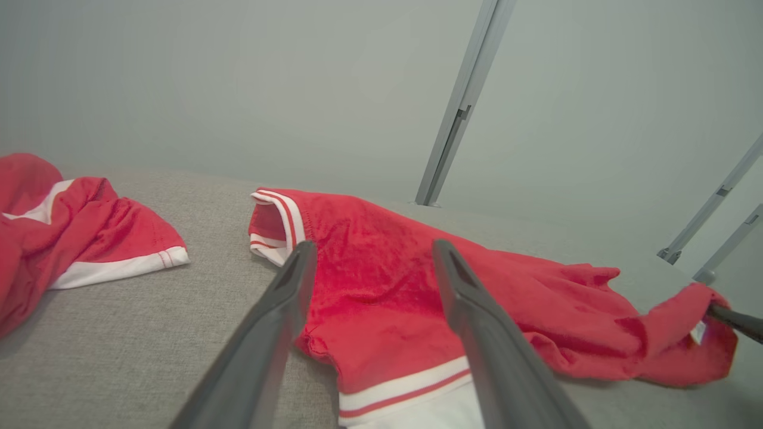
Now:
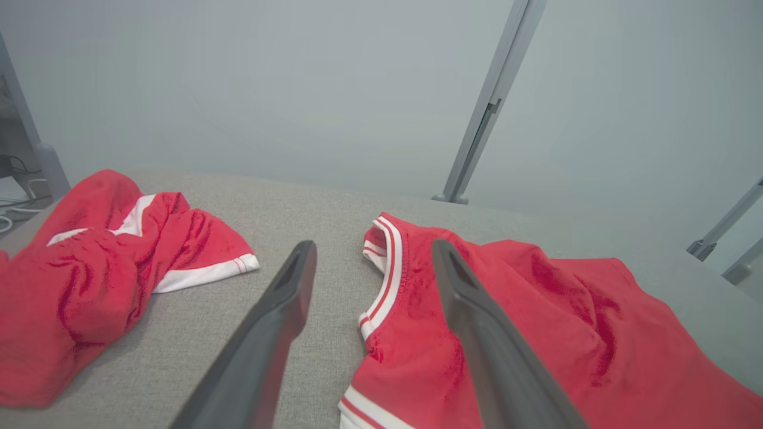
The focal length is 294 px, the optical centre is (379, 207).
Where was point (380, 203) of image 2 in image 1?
hidden
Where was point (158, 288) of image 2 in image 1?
[59, 283]
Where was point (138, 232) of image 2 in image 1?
[46, 219]
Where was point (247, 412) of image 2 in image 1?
on the gripper
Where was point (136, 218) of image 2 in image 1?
[47, 204]
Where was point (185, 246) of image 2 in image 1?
[98, 236]
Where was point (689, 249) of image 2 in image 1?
[659, 256]
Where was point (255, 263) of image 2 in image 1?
[184, 257]
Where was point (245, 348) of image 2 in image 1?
on the gripper
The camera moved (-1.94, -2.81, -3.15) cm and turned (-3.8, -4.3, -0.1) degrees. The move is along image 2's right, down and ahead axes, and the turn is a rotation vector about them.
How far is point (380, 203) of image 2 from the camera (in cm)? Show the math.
In image 1: hidden, so can't triangulate
Depth: about 43.6 cm
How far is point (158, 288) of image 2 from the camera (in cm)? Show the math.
In image 1: (59, 283)
Lens distortion: too large to triangulate
Depth: about 23.0 cm
